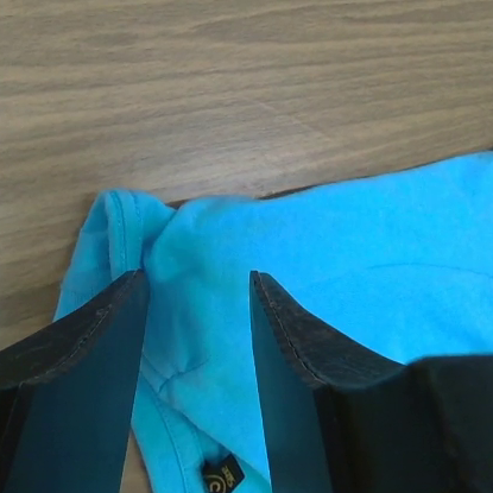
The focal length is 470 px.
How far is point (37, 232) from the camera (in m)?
0.17
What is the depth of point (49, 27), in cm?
16.5
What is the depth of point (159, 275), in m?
0.17
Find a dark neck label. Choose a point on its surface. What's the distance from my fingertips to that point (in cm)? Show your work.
Where the fingertips would meet: at (197, 280), depth ≈ 14.9 cm
Dark neck label: at (219, 485), depth ≈ 18.3 cm
Ahead = object depth − fingertip depth = 18.3 − 14.9 = 3.4 cm
Right of the fingertips ≈ 0.7 cm
Down from the fingertips ≈ 8.5 cm
Straight-line distance = √(ahead² + right² + down²) = √(3.4² + 0.7² + 8.5²) = 9.2 cm
